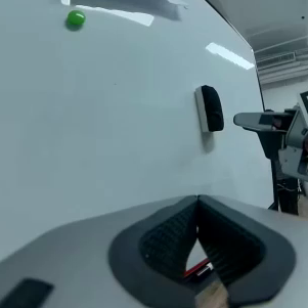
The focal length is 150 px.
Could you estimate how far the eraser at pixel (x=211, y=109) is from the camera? Around 32 cm
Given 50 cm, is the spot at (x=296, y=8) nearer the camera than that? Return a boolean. False
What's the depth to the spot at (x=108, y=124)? Around 23 cm
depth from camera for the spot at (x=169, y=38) Around 29 cm
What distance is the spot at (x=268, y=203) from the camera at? Around 55 cm
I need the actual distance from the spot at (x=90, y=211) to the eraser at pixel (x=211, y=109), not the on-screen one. Around 29 cm
